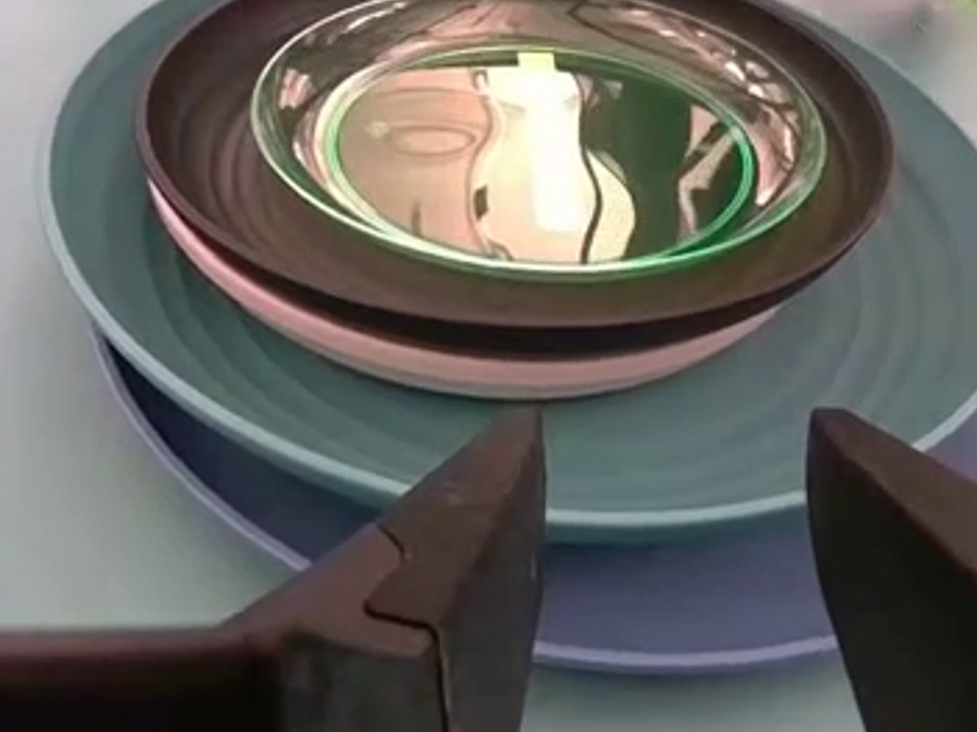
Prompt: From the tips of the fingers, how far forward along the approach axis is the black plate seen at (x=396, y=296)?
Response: About 8.5 cm.

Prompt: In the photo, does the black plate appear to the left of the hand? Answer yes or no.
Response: Yes.

